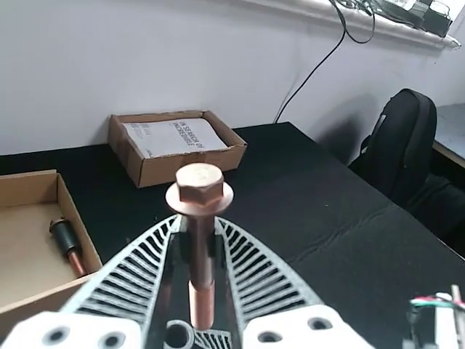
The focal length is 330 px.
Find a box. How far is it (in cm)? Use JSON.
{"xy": [146, 172], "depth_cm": 45.1}
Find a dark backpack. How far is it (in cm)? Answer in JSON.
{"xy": [393, 161], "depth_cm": 88.2}
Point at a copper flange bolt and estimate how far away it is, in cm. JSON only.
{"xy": [199, 195], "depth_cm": 10.7}
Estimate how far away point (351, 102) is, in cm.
91.6
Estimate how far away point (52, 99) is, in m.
0.430
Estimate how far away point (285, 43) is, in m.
0.638
